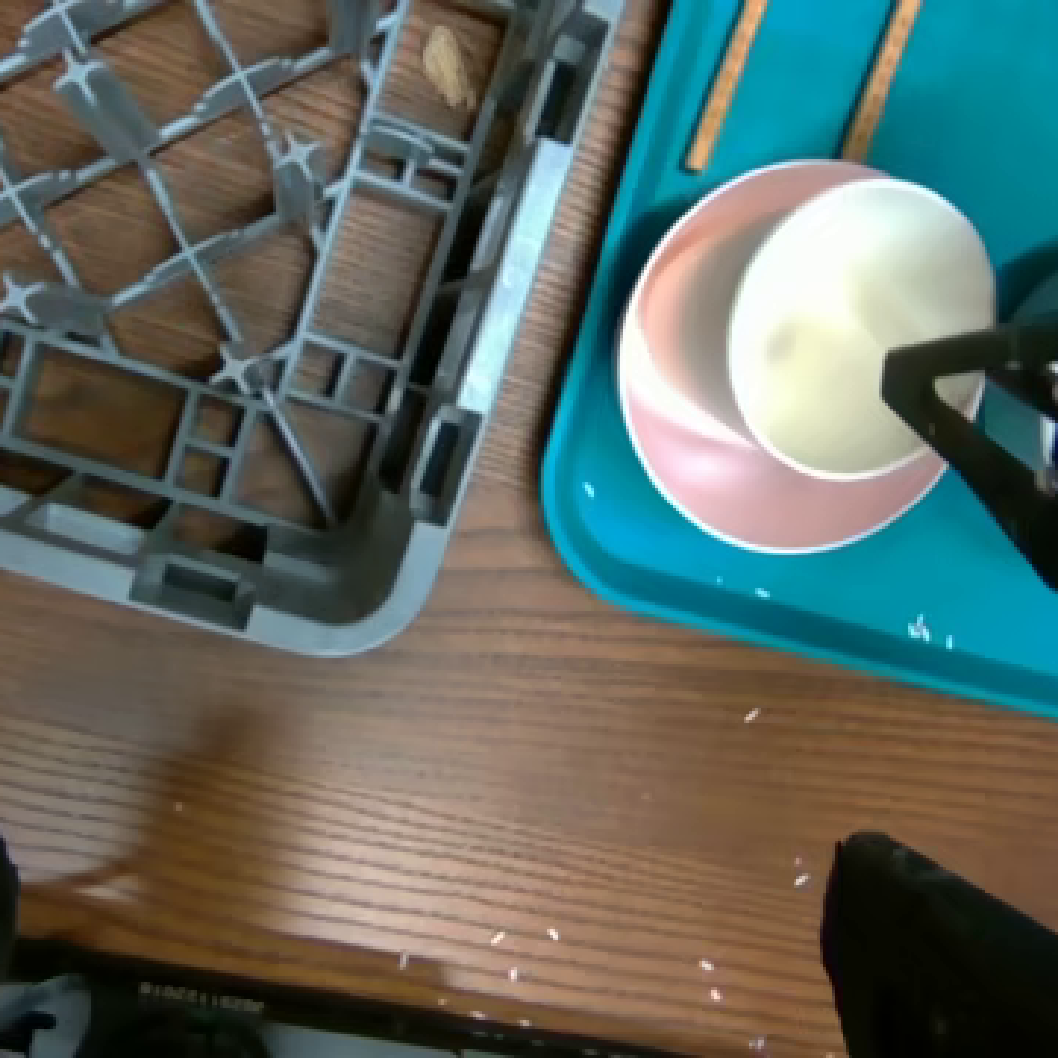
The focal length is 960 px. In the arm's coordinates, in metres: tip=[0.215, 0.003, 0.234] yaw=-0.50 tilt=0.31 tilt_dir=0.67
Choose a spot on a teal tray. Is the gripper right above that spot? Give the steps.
Teal tray: pixel (1044, 121)
Spot straight below the gripper: (332, 518)
Error right in the image ≈ 0.253 m
Error up in the image ≈ 0.139 m
Image right, in the arm's axes = (cos(yaw), sin(yaw)) = (cos(-0.50), sin(-0.50)) = (0.878, -0.479)
Image up, in the arm's axes = (-sin(yaw), cos(yaw)) = (0.479, 0.878)
Move = error right × image right + error up × image up = 0.253 × (0.878, -0.479) + 0.139 × (0.479, 0.878) = (0.289, 0.001) m
New position = tip + move = (0.215, 0.003) + (0.289, 0.001) = (0.504, 0.004) m
Distance to move = √(0.289² + 0.001²) = 0.289 m
Lined up (within 0.02 m)? 0.289 ≥ 0.02, so no
